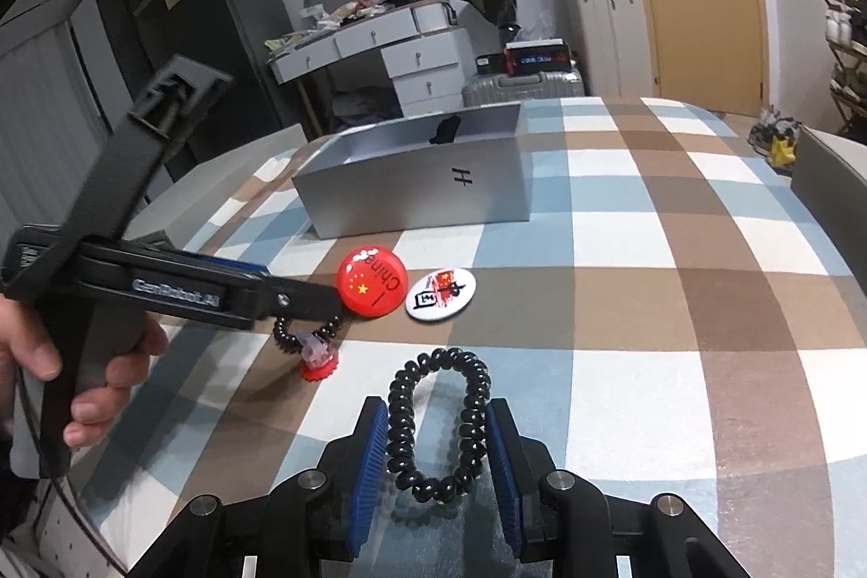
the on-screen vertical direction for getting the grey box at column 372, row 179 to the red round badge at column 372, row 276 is down
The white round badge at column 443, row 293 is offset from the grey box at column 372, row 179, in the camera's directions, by 5.0 centimeters to the right, 8.6 centimeters down and 4.8 centimeters back.
